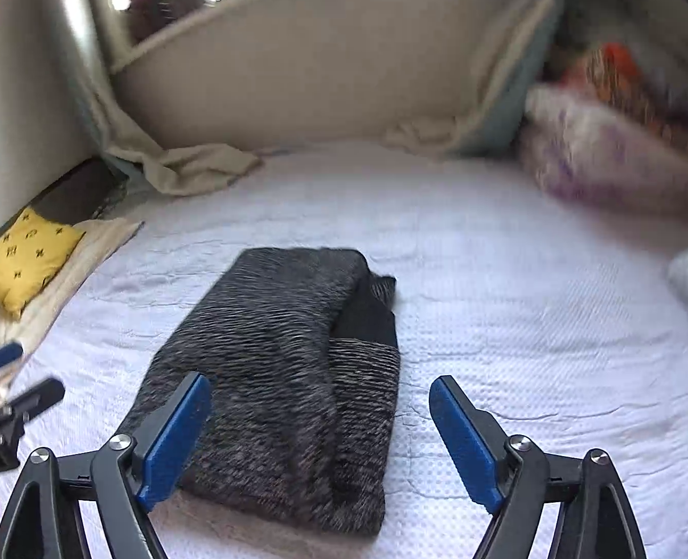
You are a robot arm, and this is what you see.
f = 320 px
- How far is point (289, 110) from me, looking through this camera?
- Looks like 81.7 cm.
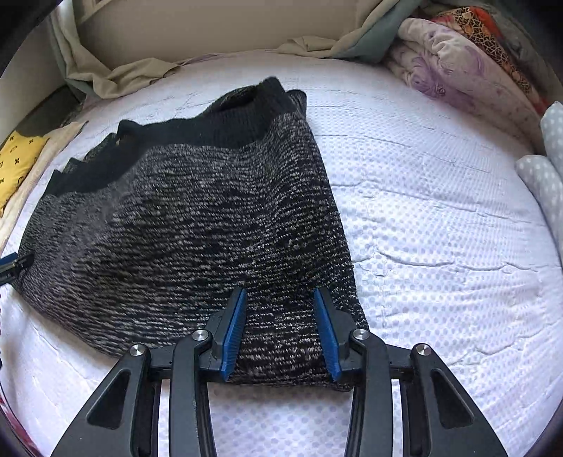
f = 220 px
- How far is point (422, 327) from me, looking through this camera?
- Looks like 10.2 cm.
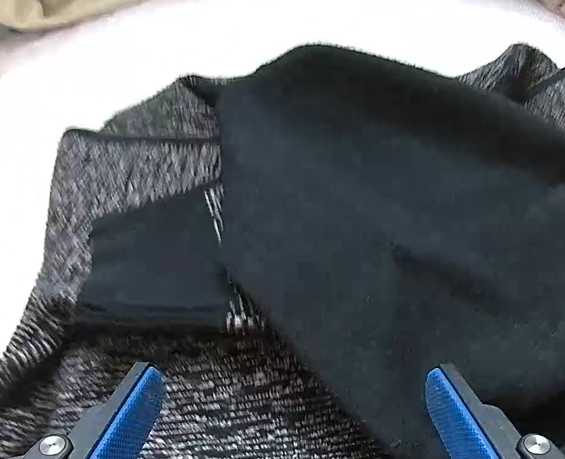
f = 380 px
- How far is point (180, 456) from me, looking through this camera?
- Looks like 12.9 cm.
